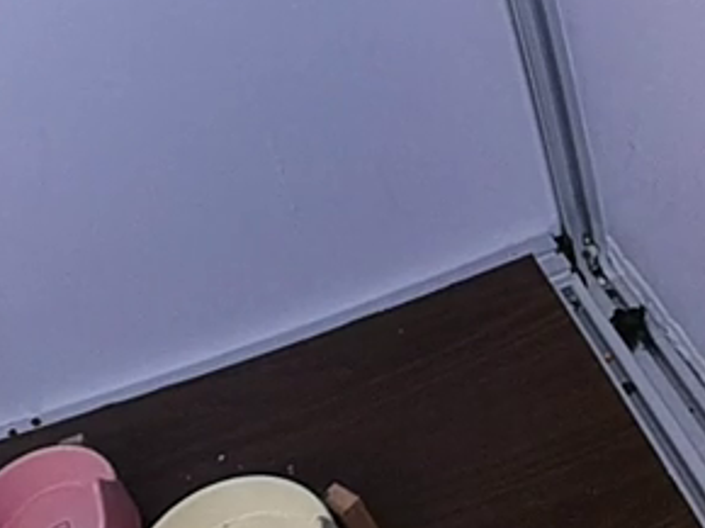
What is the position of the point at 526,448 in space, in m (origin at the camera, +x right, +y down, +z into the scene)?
(0.107, 0.116, 0.499)

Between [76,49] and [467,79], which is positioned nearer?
[76,49]

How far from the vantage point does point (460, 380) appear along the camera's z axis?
56.4 centimetres

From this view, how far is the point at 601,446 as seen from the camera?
0.48 metres

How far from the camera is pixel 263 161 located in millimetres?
608

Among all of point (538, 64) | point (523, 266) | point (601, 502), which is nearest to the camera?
point (601, 502)

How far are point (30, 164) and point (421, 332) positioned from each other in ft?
1.04

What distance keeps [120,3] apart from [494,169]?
1.019 feet

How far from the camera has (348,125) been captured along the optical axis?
60.2cm

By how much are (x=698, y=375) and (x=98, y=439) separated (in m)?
0.45

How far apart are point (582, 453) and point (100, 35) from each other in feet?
1.37

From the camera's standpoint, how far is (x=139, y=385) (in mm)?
688

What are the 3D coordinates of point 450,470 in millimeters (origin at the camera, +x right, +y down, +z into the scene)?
(60, 130, 504)

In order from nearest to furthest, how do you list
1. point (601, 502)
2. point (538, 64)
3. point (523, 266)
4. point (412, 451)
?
1. point (601, 502)
2. point (412, 451)
3. point (538, 64)
4. point (523, 266)

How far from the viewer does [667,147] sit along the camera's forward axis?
0.45 m

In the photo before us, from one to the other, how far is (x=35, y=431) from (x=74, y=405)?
0.139ft

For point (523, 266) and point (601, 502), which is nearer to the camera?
point (601, 502)

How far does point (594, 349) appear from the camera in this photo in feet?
1.81

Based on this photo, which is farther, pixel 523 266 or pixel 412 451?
pixel 523 266

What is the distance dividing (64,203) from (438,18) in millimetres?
312

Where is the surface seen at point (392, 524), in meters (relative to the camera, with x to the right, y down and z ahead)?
(0.023, 0.158, 0.485)

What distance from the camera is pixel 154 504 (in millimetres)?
557

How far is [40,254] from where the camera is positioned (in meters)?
0.62
